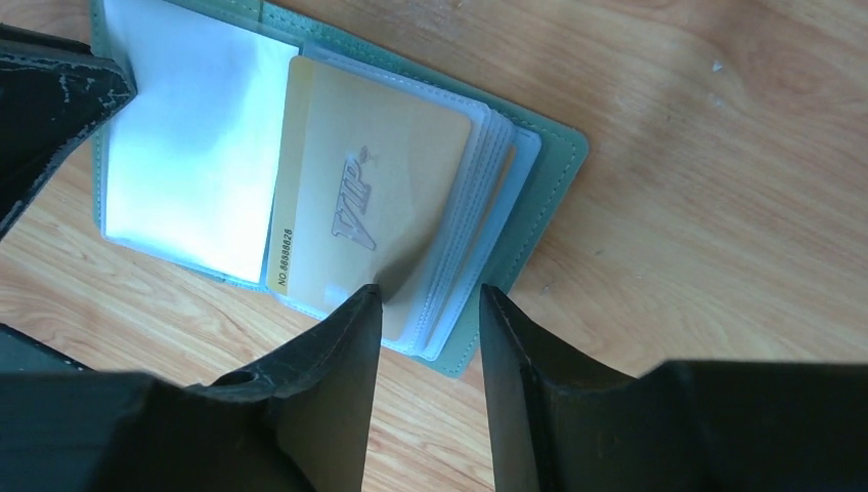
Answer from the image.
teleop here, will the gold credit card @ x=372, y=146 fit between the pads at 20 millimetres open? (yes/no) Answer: no
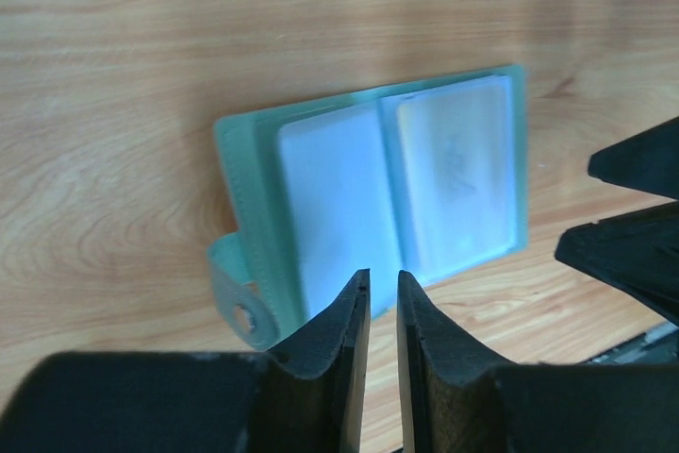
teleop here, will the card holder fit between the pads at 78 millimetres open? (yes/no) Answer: no
